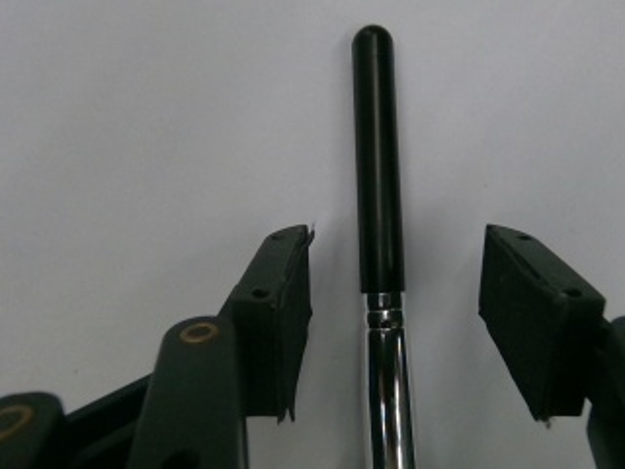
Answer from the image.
Q: How far back from the lens is the black-handled brush @ (381, 159) (inches)? Use a full sentence.
A: Relative to the camera, the black-handled brush @ (381, 159) sits at a depth of 4.5 inches.
Q: So how far away from us is point (0, 71) in this picture (inches)? Tell me briefly.
A: The distance from the camera to point (0, 71) is 5.3 inches.
Q: does point (440, 120) exceed 4 inches in distance from the camera
A: Yes.
Q: Taking 3 inches as the threshold, is point (79, 368) beyond it from the camera?
A: Yes.
Q: What distance separates point (571, 83) from the camera (inches)? Use a full sentence.
A: The distance from the camera to point (571, 83) comes out to 4.7 inches.
Q: What distance is point (170, 77) from the camera at (inches)? Tell me briefly.
A: Measured from the camera, point (170, 77) is 5.1 inches away.
